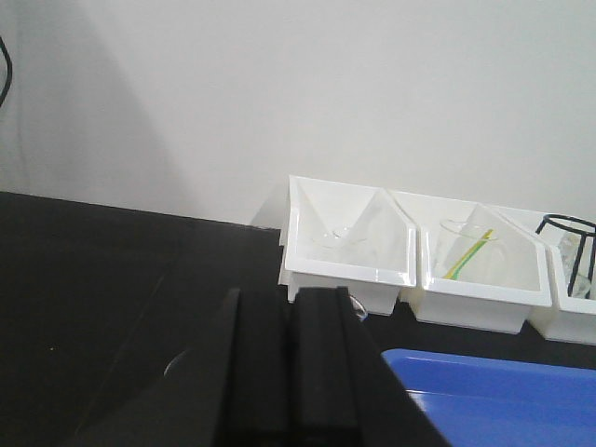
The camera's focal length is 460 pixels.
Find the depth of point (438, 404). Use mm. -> 414 millimeters or so.
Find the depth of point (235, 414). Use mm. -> 75 millimeters or so.
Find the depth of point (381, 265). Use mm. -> 584 millimeters or so.
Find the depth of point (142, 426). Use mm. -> 65 millimeters or so.
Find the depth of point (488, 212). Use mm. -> 695 millimeters or so.
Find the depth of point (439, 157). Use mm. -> 773 millimeters or so.
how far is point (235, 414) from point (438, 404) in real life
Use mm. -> It's about 398 millimeters.
